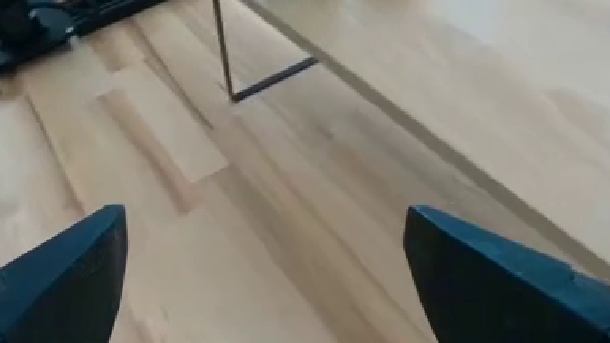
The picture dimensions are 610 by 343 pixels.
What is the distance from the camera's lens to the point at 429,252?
10.3 cm

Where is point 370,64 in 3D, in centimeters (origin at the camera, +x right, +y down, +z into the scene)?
(3.9, -6.7, 32.6)

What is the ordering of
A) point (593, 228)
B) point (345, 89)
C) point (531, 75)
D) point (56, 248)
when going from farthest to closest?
point (345, 89) > point (531, 75) > point (593, 228) > point (56, 248)

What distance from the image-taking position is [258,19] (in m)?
0.628

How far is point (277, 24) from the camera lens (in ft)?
1.223

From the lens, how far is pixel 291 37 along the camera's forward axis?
14.31 inches

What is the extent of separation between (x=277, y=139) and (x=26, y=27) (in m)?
0.352

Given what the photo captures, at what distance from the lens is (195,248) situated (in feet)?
1.361

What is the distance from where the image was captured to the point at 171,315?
379 mm

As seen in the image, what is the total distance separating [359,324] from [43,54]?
0.494m

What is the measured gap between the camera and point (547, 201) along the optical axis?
256mm

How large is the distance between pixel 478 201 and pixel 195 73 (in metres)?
0.317

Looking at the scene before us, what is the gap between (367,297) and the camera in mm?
388

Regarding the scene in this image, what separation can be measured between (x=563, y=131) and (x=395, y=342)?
175 millimetres

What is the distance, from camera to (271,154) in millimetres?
480

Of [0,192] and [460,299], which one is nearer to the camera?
[460,299]

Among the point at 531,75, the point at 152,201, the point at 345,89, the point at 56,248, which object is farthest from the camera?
the point at 345,89

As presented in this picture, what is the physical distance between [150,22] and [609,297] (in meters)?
0.646

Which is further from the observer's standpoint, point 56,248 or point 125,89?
point 125,89

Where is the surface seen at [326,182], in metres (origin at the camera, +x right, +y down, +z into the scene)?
(0.016, 0.009, 0.458)

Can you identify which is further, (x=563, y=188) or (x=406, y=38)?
(x=406, y=38)

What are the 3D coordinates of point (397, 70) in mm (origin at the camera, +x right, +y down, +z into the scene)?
(55, -62, 321)

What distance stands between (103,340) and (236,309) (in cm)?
30.1
